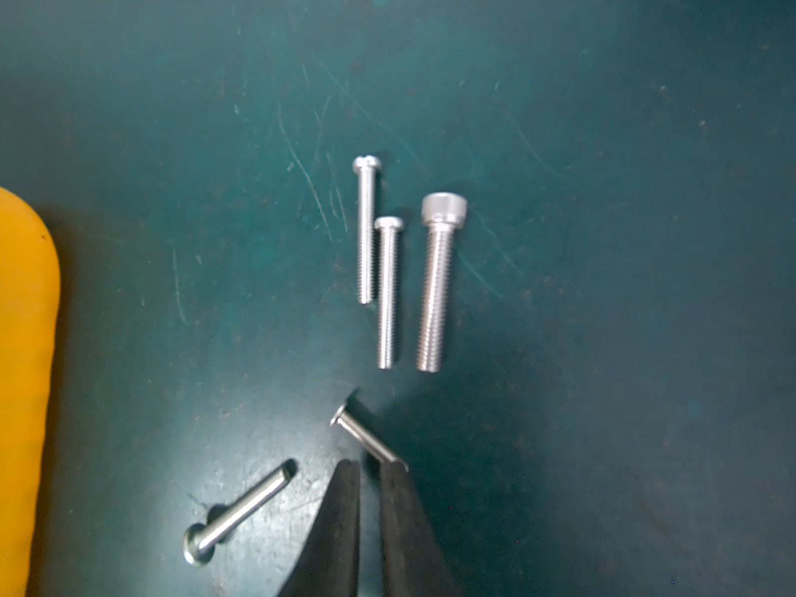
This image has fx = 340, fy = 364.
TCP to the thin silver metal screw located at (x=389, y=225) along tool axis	0.040 metres
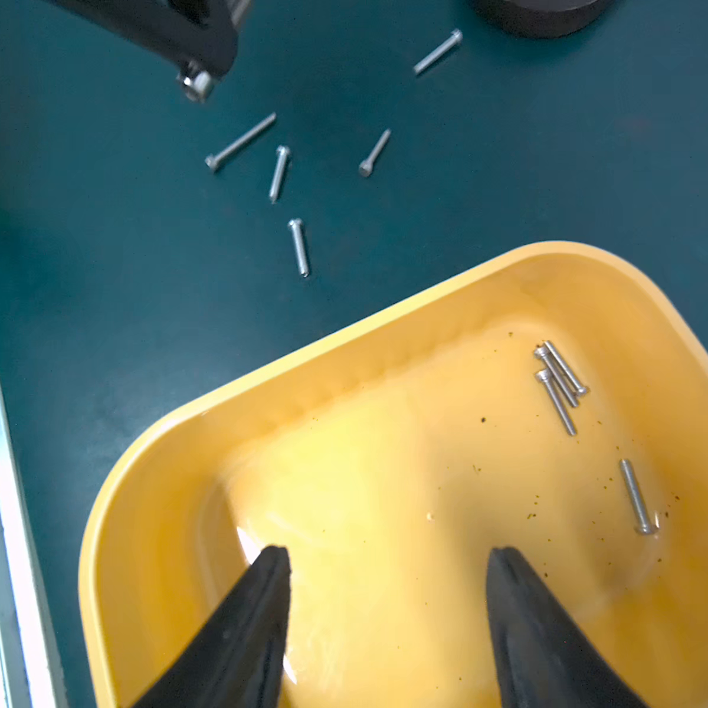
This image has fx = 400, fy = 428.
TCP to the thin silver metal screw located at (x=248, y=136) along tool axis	0.246 metres
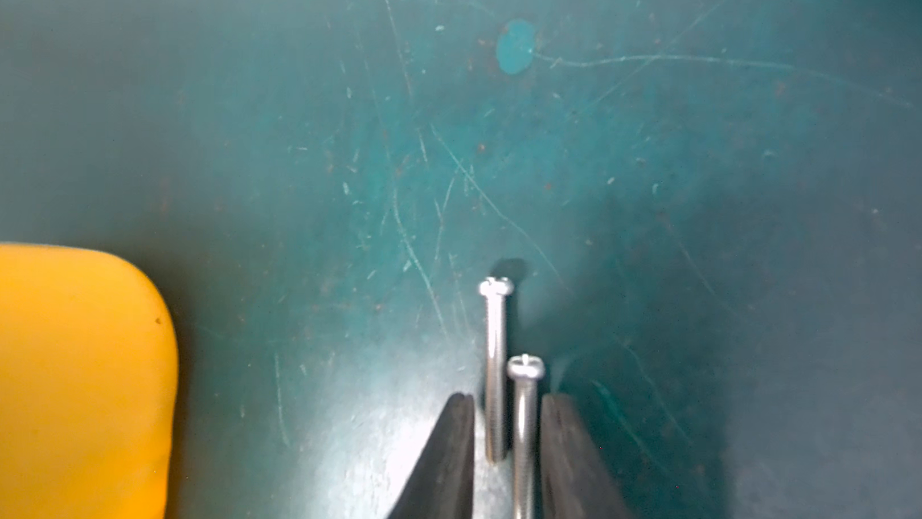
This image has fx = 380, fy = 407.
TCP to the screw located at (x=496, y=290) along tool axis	0.017 metres
